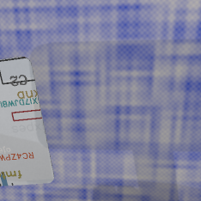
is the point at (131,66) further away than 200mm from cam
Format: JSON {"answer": false}
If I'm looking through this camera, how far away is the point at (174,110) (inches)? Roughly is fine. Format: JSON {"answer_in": 5}
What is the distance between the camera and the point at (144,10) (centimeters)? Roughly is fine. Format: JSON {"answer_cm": 10}
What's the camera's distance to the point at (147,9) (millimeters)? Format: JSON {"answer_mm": 103}
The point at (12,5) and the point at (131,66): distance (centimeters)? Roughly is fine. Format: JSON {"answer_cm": 5}
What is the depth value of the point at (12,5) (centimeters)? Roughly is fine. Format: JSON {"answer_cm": 10}
